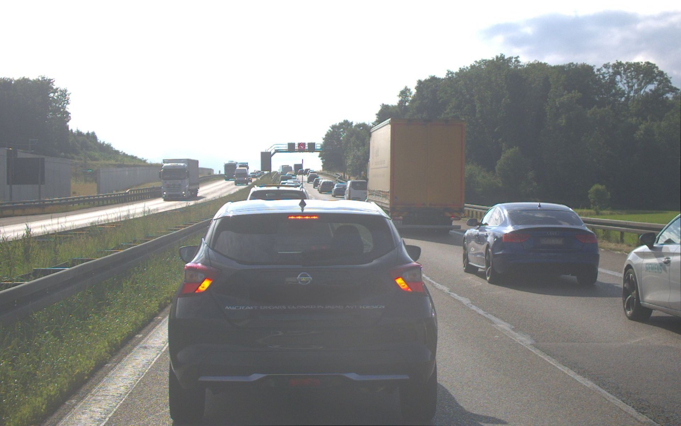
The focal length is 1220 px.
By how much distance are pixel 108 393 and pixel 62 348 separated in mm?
691

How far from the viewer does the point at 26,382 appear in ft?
27.1

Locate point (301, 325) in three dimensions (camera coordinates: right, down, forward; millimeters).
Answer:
(-223, 705, 7398)

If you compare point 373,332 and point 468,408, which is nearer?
point 373,332

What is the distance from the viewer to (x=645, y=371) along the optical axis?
10.5 m

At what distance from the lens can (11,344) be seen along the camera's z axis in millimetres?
9603

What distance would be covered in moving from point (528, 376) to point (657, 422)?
2.06 m

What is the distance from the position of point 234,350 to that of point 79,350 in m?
2.92

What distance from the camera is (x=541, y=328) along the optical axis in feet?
45.2

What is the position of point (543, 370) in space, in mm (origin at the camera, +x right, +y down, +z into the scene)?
(1775, 1389, 10500)

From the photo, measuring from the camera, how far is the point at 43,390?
28.0 feet

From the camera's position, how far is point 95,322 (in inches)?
476

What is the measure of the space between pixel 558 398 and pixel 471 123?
106ft

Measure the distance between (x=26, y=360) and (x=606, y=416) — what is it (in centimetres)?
434

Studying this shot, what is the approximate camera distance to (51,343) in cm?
964

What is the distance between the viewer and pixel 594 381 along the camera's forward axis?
999cm

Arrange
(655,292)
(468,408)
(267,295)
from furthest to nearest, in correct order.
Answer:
(655,292), (468,408), (267,295)

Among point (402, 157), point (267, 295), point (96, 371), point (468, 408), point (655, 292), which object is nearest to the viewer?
point (267, 295)

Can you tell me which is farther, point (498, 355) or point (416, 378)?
point (498, 355)

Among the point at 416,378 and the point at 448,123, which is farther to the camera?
the point at 448,123

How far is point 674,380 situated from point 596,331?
3531 mm

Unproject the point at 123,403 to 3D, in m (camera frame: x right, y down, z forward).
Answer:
(-1.56, 1.40, 8.80)

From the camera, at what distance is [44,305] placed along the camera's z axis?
10.8 meters
